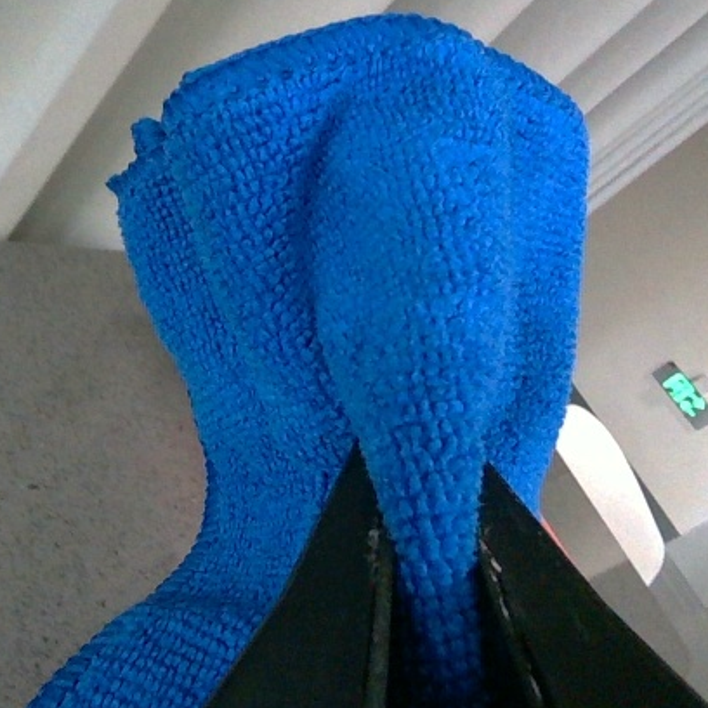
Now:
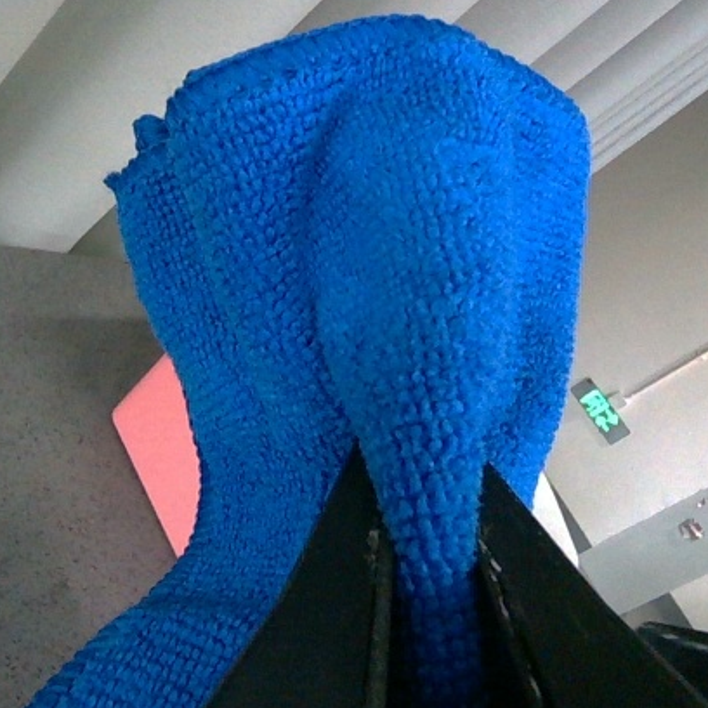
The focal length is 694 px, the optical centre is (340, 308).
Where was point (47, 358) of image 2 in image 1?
[147, 352]
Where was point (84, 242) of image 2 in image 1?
hidden
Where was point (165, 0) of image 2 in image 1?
[245, 15]
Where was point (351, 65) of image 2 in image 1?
moved
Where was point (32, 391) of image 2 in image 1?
[135, 382]
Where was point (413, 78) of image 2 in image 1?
moved
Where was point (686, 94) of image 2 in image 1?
out of view
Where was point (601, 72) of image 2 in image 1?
[673, 49]
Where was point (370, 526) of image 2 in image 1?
on the gripper
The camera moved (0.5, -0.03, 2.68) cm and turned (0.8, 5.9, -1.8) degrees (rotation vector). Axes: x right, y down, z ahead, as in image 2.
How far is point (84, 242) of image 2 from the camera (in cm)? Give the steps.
In image 1: hidden, so can't triangulate
Depth ~ 65.2 cm
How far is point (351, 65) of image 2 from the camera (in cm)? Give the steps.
In image 1: it moved, so can't triangulate
Depth ~ 10.8 cm
